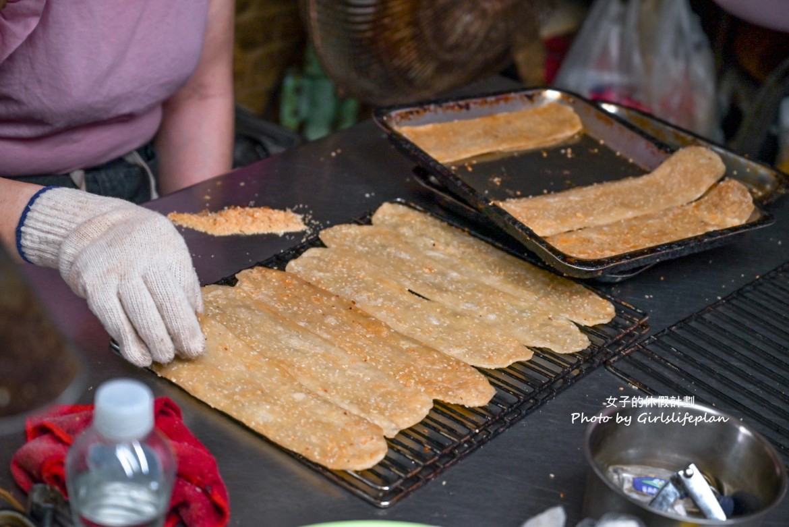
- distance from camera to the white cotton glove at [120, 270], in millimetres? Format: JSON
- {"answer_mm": 1063}
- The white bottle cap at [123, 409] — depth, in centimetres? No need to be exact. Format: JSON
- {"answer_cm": 81}
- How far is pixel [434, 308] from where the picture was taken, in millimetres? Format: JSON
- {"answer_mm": 1205}
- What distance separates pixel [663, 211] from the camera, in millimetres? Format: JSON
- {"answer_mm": 1379}
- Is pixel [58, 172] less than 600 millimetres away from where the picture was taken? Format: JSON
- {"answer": false}
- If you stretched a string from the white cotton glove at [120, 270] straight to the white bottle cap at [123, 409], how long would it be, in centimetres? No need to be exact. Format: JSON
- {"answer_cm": 27}
